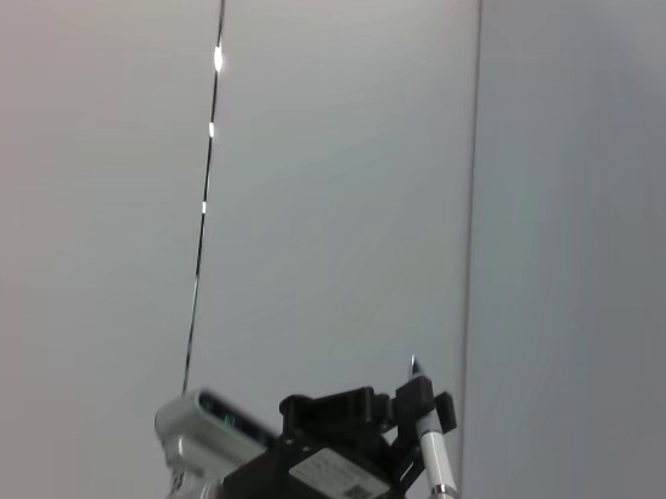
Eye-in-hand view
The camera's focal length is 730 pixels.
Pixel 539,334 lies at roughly 827 millimetres from the camera.
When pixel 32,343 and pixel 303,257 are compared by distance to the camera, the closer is pixel 32,343.
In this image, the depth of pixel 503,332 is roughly 889 millimetres.
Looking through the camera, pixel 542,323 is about 826 millimetres away.
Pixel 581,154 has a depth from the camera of 815 millimetres.
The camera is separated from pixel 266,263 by 908 millimetres.
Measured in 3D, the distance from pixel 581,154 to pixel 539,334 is 206 millimetres.
